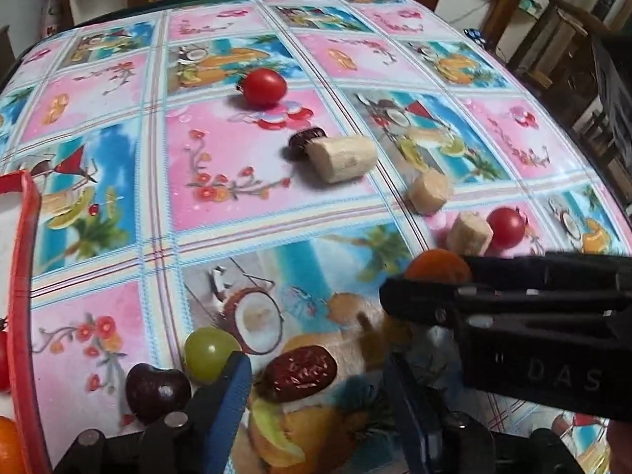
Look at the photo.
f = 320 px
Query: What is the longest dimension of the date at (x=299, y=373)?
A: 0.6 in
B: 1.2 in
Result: B
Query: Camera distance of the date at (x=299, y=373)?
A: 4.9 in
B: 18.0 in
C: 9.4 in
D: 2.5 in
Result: A
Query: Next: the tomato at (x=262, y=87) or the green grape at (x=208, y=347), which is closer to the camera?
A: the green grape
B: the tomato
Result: A
